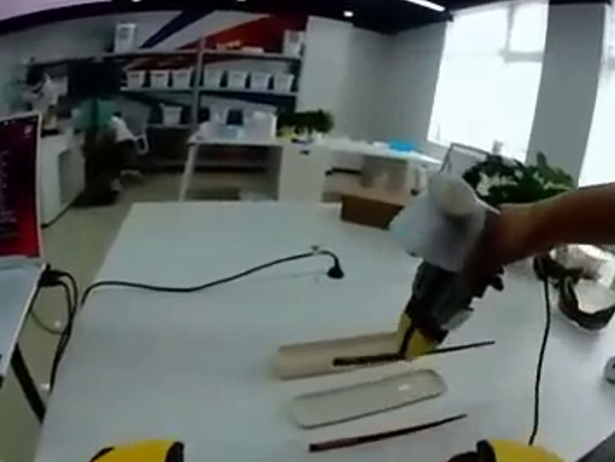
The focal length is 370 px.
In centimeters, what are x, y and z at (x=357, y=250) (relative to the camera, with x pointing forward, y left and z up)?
(99.3, -13.4, -5.4)

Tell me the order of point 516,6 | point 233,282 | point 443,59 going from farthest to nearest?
point 443,59
point 516,6
point 233,282

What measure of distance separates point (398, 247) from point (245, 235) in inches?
17.40

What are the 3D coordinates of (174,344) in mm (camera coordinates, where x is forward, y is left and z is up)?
(544, 218, -176)

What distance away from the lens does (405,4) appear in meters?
4.754

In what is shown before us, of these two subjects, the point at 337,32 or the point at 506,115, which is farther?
the point at 337,32

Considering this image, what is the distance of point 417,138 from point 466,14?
197.8 centimetres

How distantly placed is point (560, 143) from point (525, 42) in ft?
4.173

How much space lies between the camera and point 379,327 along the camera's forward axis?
2.115 ft

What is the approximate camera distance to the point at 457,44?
4.099 metres

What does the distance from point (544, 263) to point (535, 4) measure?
11.332 feet

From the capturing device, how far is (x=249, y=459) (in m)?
0.359

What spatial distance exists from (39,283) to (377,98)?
21.101 feet

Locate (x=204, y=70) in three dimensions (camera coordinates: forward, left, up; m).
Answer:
(5.448, 1.715, 2.648)

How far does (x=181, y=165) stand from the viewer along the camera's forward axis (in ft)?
18.653

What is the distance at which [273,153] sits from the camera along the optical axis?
3827 millimetres

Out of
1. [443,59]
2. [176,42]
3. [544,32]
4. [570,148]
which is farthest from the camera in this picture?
[176,42]

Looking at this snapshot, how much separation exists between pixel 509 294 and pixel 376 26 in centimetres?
618.8

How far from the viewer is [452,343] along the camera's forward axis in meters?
0.614

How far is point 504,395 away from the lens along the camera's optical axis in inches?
18.94

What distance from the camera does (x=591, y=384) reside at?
19.40 inches

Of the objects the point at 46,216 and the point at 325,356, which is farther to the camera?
the point at 46,216

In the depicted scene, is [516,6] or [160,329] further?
[516,6]
